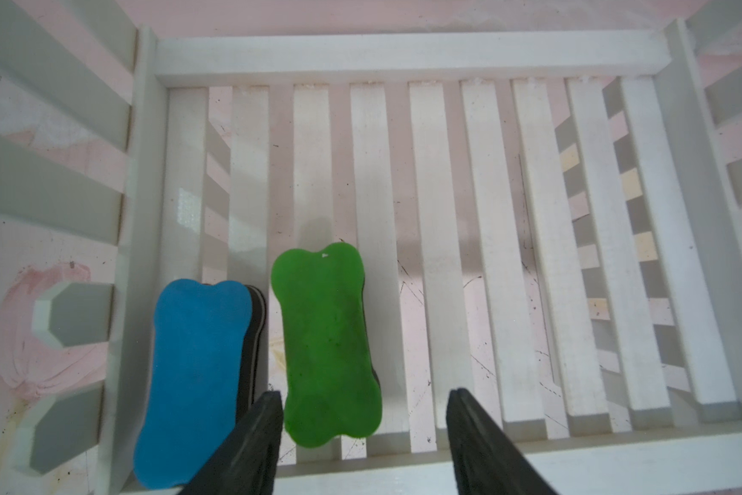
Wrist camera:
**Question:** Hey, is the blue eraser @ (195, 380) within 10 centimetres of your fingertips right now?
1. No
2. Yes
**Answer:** 2

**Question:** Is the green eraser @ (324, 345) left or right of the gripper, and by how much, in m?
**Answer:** left 0.016 metres

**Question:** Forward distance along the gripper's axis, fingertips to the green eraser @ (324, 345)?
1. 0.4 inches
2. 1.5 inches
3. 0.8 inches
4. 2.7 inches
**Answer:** 3

